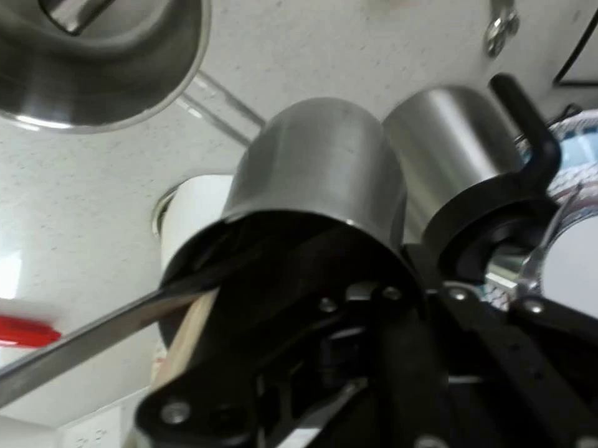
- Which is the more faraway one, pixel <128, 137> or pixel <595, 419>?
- pixel <128, 137>
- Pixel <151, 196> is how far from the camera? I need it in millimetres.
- about 512 millimeters
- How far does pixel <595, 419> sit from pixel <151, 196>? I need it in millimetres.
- about 491 millimeters
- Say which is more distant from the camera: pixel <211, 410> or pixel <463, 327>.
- pixel <463, 327>
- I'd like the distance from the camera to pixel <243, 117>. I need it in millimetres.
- about 468 millimeters
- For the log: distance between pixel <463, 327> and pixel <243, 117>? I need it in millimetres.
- about 396 millimeters
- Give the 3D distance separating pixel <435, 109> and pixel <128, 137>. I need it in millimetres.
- about 316 millimeters
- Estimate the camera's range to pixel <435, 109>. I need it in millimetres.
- about 484 millimeters
